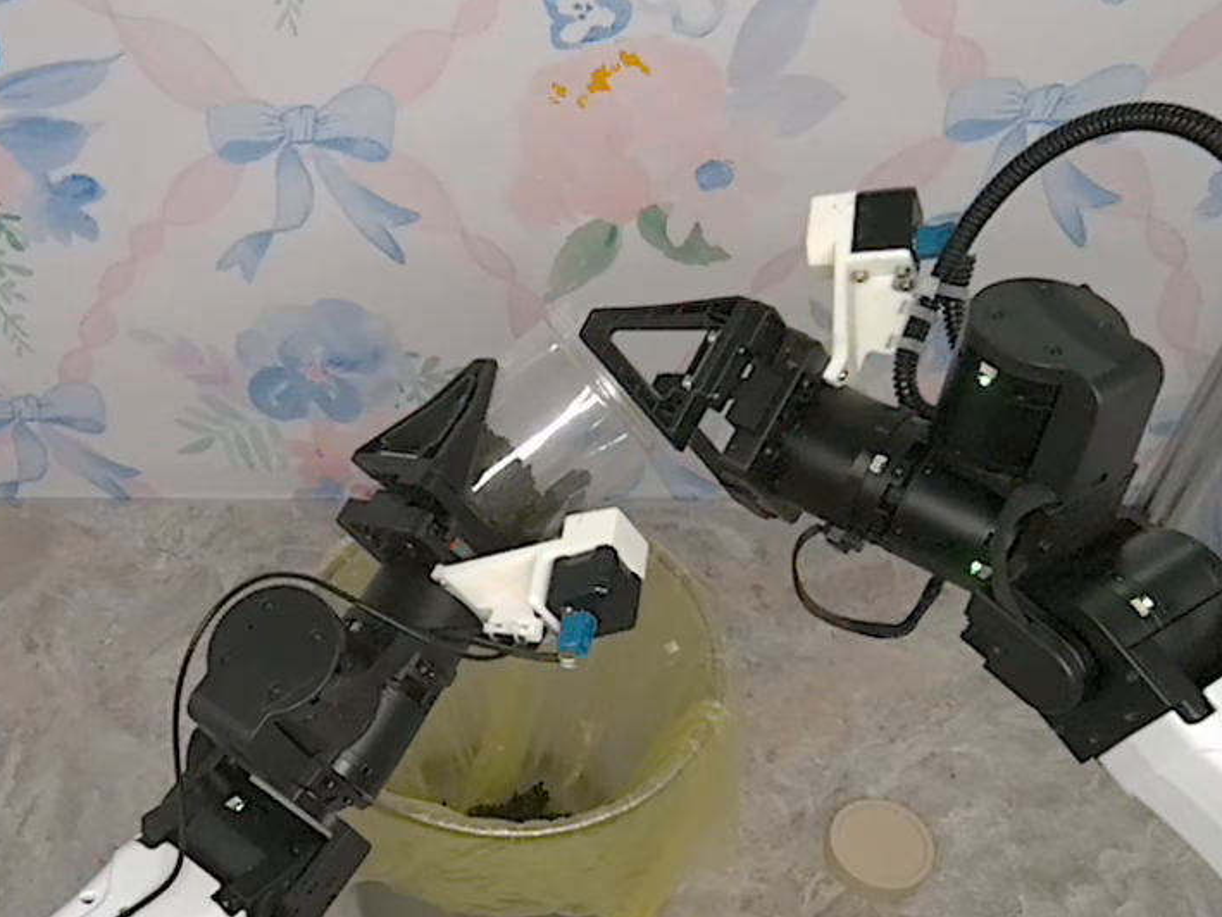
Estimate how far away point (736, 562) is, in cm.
120.3
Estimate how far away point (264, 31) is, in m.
0.922
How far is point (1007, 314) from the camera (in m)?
0.471
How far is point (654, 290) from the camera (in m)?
1.085
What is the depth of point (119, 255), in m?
1.060
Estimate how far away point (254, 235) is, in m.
1.050
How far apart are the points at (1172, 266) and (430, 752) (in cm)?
73.8
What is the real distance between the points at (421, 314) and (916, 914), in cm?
63.3
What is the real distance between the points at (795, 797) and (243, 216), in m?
0.645
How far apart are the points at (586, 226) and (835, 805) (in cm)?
50.7
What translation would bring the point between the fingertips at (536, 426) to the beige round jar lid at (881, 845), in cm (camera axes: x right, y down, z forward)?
28.4, 26.4, 35.2
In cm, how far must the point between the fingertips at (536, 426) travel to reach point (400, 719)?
16.6
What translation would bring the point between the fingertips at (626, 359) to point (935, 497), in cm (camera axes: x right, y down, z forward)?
11.4, 7.8, -9.7
